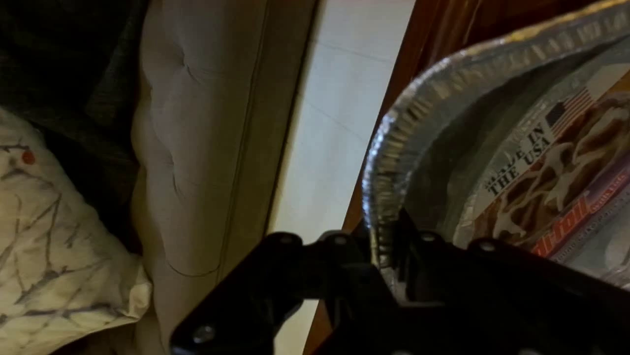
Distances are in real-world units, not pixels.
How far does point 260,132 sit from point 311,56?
0.138m

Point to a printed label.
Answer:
[547, 187]

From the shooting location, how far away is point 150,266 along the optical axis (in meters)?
0.668

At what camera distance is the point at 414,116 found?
0.121 m

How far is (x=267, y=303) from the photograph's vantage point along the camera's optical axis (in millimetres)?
95

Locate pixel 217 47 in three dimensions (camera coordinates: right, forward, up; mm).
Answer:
(-135, 489, 179)

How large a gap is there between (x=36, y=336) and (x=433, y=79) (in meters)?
0.737

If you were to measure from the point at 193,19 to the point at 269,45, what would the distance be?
107 millimetres

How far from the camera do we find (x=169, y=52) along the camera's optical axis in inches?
21.67

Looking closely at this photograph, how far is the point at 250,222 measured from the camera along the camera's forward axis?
0.632 metres

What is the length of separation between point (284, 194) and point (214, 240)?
0.144 metres

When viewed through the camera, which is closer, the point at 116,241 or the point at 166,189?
the point at 166,189

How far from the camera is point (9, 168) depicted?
1.785 ft

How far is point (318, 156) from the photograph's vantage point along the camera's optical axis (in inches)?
19.45

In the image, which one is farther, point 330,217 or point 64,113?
point 64,113

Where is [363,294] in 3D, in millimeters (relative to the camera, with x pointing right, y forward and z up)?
(12, 92, -29)

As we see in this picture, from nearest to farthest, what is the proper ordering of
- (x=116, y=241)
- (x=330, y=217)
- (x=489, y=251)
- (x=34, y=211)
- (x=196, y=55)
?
1. (x=489, y=251)
2. (x=330, y=217)
3. (x=196, y=55)
4. (x=34, y=211)
5. (x=116, y=241)

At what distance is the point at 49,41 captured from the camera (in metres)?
0.569
